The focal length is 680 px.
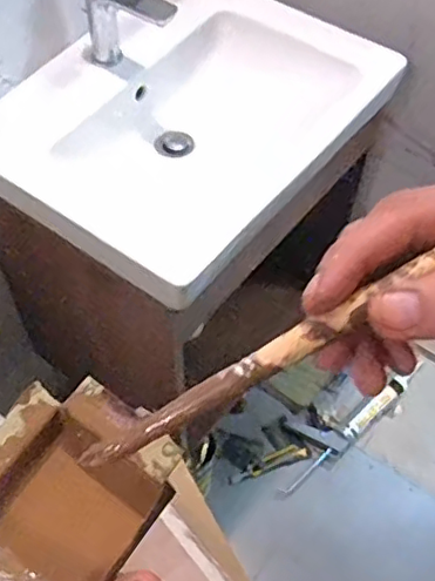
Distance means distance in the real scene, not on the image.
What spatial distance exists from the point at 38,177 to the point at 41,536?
834 millimetres

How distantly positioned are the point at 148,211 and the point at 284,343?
91.0cm

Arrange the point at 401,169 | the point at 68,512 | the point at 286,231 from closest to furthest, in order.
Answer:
the point at 68,512 → the point at 286,231 → the point at 401,169

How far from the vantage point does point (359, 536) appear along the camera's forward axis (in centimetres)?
158.1

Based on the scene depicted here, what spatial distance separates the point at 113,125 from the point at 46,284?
297 mm

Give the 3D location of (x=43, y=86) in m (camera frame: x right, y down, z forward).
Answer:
(-0.271, -0.311, 1.053)

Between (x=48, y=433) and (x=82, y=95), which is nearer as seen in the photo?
(x=48, y=433)

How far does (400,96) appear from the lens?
128.5 cm

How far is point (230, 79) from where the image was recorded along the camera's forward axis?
113.1 cm

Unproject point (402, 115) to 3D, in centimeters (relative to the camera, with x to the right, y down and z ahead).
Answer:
(33.3, -31.4, 130.6)

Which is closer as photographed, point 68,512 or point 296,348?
point 296,348

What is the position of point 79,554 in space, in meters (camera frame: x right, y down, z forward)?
(-0.058, 0.111, 0.271)

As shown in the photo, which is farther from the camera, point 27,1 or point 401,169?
point 401,169

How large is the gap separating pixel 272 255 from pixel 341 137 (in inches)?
8.65

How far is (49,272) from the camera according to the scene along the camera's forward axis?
1170mm

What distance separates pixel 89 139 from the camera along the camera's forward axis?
1.093 m

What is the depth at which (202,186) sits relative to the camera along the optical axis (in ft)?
3.779

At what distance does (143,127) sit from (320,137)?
0.286 meters

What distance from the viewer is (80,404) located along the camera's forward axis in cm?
28.8

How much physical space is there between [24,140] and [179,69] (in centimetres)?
28.2

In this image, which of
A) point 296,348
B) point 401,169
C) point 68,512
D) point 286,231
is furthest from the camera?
point 401,169

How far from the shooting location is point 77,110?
1.075m

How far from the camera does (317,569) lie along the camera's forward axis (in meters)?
1.605
